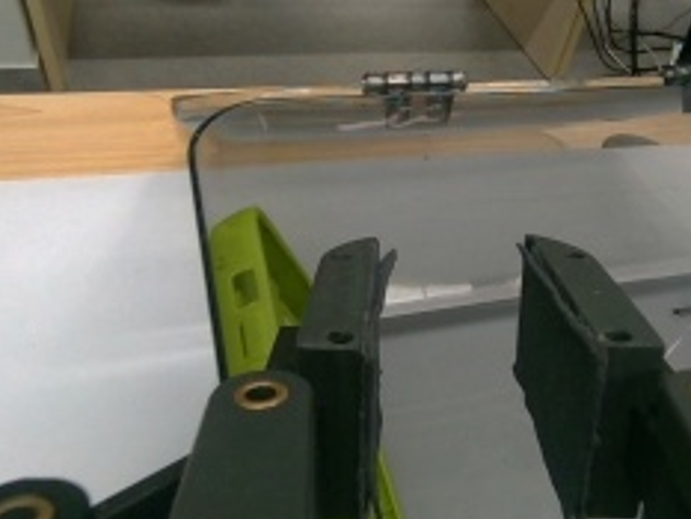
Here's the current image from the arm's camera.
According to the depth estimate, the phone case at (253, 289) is 14 cm from the camera.
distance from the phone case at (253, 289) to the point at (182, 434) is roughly 9 cm
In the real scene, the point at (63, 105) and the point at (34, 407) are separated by 20 cm, point to point.
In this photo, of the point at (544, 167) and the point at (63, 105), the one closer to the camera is the point at (544, 167).
